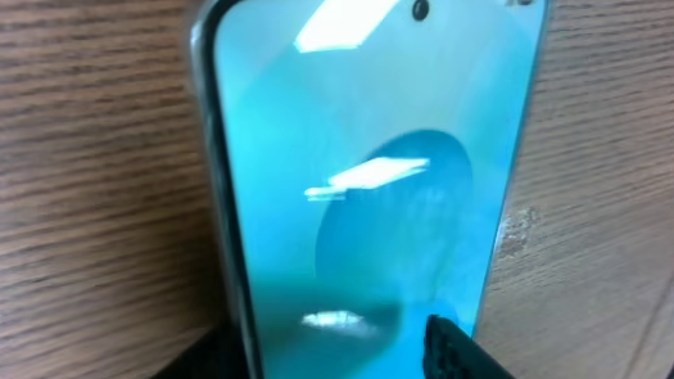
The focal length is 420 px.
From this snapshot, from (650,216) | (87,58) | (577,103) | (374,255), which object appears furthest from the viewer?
(650,216)

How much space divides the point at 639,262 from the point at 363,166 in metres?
0.160

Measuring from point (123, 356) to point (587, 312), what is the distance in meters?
0.176

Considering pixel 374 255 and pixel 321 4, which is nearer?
pixel 321 4

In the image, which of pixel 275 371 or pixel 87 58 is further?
pixel 275 371

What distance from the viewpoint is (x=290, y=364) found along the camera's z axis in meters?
0.093

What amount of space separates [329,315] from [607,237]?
119mm

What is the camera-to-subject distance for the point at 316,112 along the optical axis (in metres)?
0.071

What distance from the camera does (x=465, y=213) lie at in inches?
3.88

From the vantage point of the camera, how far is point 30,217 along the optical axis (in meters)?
0.068

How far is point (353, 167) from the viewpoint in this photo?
0.259 ft

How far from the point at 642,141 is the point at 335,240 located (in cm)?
11.4

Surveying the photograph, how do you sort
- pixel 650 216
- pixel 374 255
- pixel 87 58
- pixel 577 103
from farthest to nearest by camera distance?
pixel 650 216 > pixel 577 103 > pixel 374 255 > pixel 87 58

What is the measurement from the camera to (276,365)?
9.2cm

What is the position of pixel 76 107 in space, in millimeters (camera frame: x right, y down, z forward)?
(-40, -13, 64)

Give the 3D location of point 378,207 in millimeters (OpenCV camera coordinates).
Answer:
(8, 4, 85)

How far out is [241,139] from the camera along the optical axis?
0.068 metres

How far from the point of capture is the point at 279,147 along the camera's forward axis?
0.072m

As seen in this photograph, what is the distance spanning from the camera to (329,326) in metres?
0.093

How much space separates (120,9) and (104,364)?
2.76 inches

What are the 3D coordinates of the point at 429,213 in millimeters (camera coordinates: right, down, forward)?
(21, 5, 93)

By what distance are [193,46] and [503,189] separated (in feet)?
0.252

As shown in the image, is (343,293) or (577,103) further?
(577,103)
